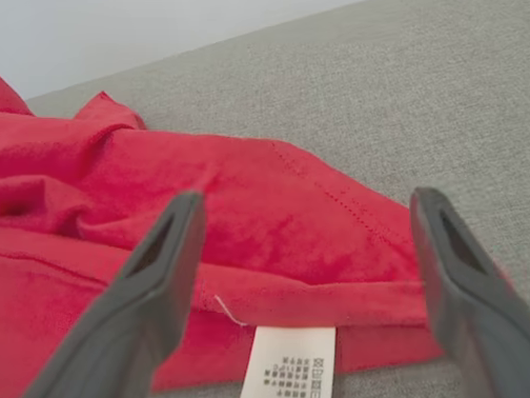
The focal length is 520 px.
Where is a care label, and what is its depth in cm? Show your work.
Pixel: (287, 383)
Opposite edges: (245, 375), (333, 384)
Size in the image = √((333 − 245)² + (384 − 375)²) = 88 px
Actual size ≈ 2.8 cm
Distance from the camera = focal length × actual size / size in the image = 520 × 2.8 / 88 = 16.5 cm
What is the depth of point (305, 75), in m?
0.326
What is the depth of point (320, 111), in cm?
28.7
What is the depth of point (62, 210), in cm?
21.8
